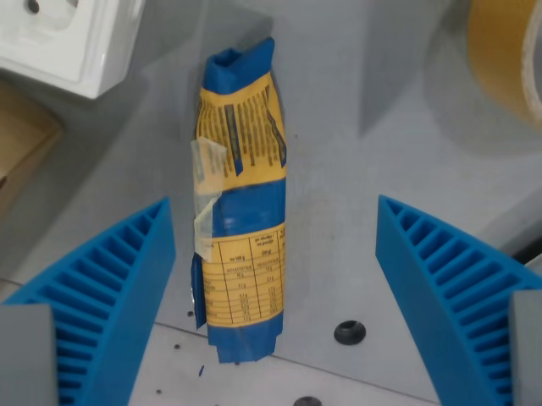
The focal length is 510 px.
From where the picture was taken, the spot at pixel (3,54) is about 0.17 m away.
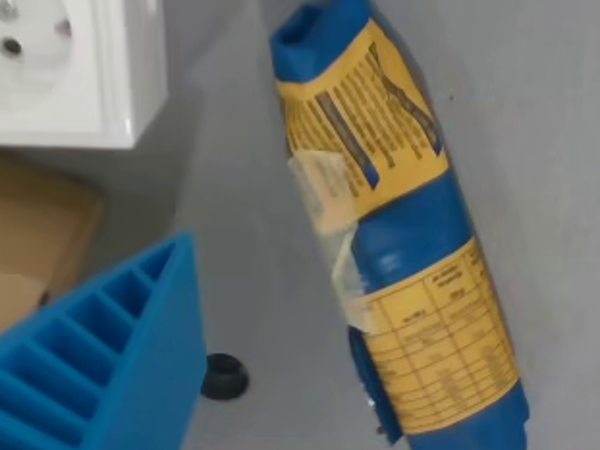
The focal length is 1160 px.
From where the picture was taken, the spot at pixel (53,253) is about 0.31 m away.
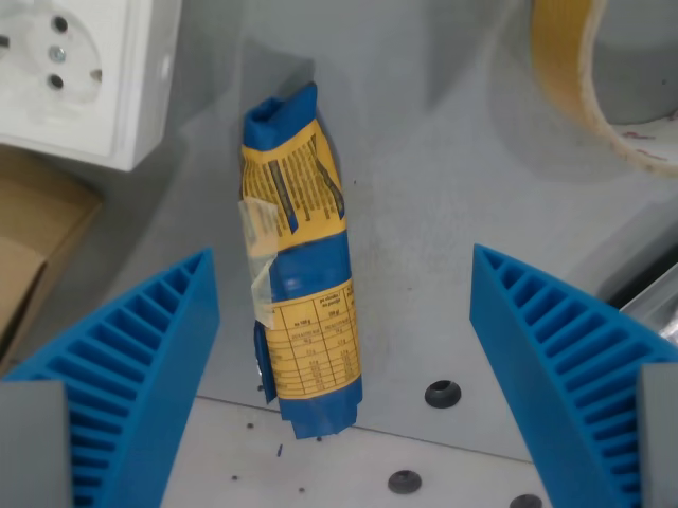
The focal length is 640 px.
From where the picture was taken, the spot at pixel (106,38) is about 0.19 m away.
